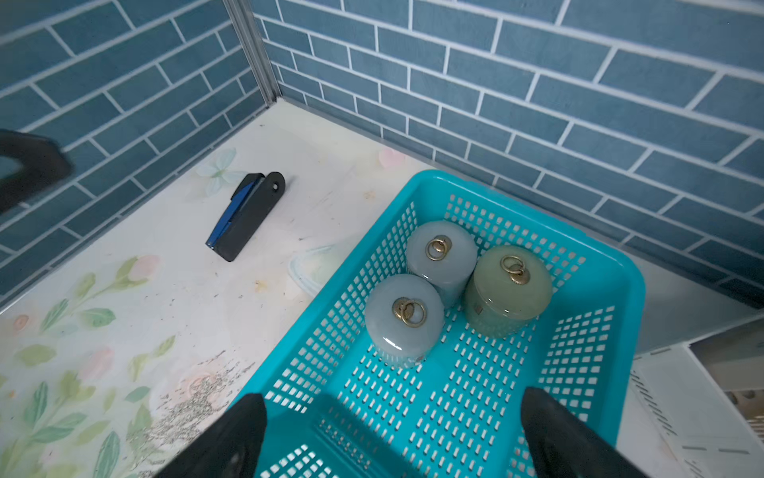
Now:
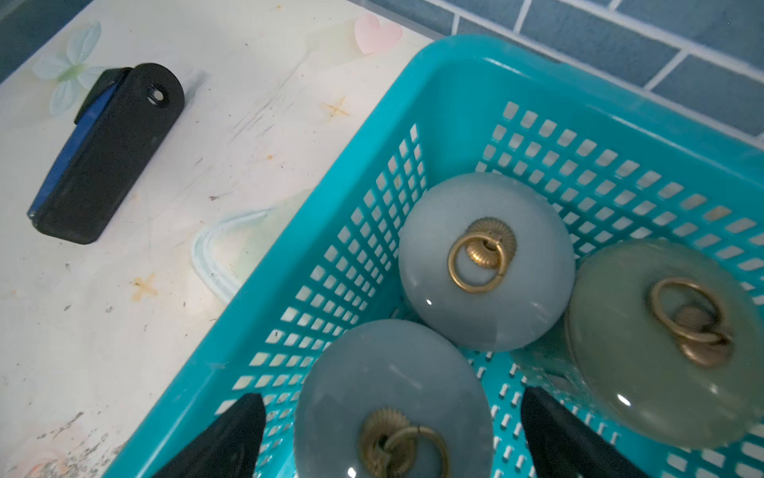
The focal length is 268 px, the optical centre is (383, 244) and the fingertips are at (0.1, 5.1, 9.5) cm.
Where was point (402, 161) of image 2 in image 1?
[407, 216]
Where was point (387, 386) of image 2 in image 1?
[402, 291]
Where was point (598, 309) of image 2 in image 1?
[483, 268]
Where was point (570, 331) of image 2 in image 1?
[475, 279]
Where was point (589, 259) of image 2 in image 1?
[483, 254]
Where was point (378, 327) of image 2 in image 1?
[398, 276]
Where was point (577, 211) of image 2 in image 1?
[480, 237]
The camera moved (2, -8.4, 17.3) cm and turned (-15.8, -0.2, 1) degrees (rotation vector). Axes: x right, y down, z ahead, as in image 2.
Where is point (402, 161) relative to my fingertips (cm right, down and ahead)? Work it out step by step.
In image 1: (407, 216)
Lens distortion: small, but non-square pixels can throw off triangulation
Depth by eye ≈ 14.5 cm
Right of the camera ≈ 1.0 cm
Down from the camera ≈ -4.2 cm
From the fingertips = (right, down, depth) - fingertips = (1.0, -4.2, 14.5) - (0.1, 5.1, 9.5) = (0.9, -9.3, 5.0) cm
Between the fingers? no
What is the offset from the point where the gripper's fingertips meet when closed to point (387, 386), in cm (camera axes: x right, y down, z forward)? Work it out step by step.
In image 1: (402, 291)
Lens distortion: small
Corrected for the turn = (402, 291) rotated by (15.8, 0.2, -1) degrees = (403, 216)
Parallax in y = 216 - 386 = -170 px
Pixels from centre = 216 - 244 = -28 px
Depth = (focal length × move down - pixels from centre × move ahead) / parallax = (268 × (-8.4) - (-28) × 17.3) / (-170) = (-2251.2 - (-484.4)) / (-170) = -1766.8 / (-170) = 10.4 cm
Right of the camera ≈ 0.2 cm
Down from the camera ≈ 5.1 cm
From the fingertips = (right, down, depth) - fingertips = (0.2, 5.1, 10.4) - (0.1, 5.1, 9.5) = (0.1, 0.0, 0.9) cm
Between the fingers? maybe
